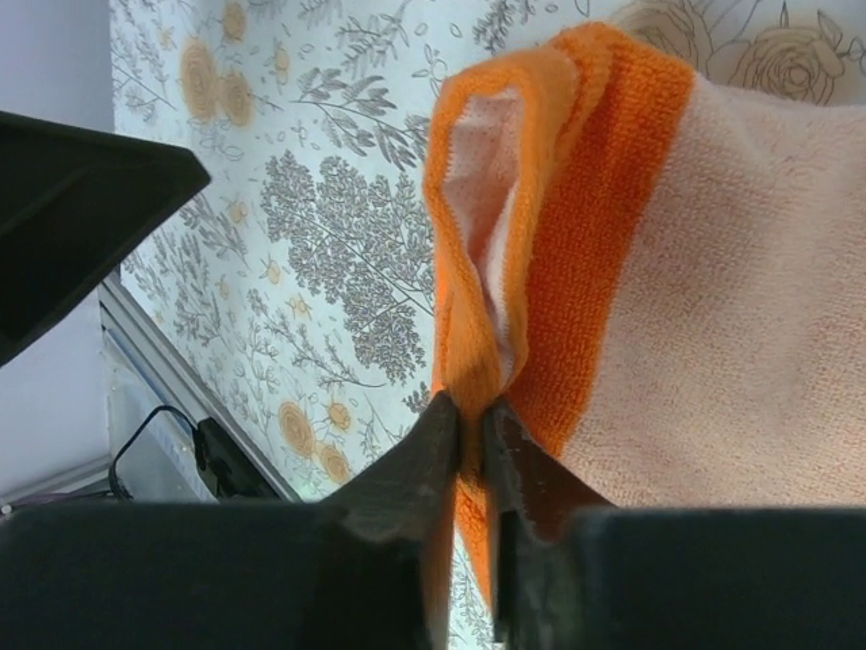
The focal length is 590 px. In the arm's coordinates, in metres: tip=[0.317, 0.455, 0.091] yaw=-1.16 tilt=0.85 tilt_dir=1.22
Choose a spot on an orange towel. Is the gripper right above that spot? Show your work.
Orange towel: at (742, 263)
Going straight down, the gripper lands at: (562, 353)
Error right in the image ≈ 0.044 m
Error up in the image ≈ 0.032 m
Image right, in the arm's axes = (cos(yaw), sin(yaw)) = (cos(-1.16), sin(-1.16)) = (0.399, -0.917)
Image up, in the arm's axes = (-sin(yaw), cos(yaw)) = (0.917, 0.399)
Move = error right * image right + error up * image up = 0.044 * (0.399, -0.917) + 0.032 * (0.917, 0.399) = (0.047, -0.028) m
New position = tip + move = (0.317, 0.455) + (0.047, -0.028) = (0.364, 0.427) m
Distance to move = sqrt(0.047^2 + (-0.028)^2) = 0.055 m
Lined up (within 0.02 m)? 0.055 >= 0.02, so no
